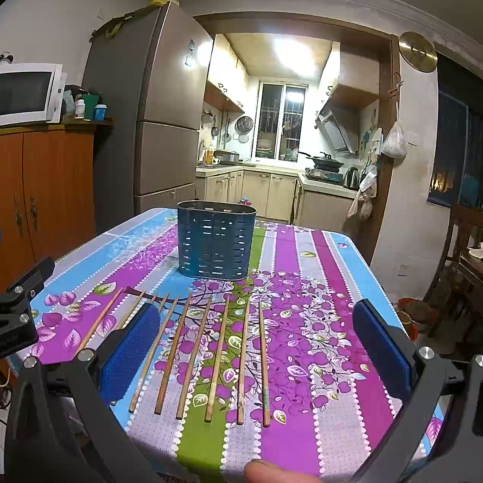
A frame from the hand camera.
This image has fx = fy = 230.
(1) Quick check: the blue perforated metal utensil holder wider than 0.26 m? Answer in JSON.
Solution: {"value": false}
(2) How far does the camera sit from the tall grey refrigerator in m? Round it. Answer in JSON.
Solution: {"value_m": 0.78}
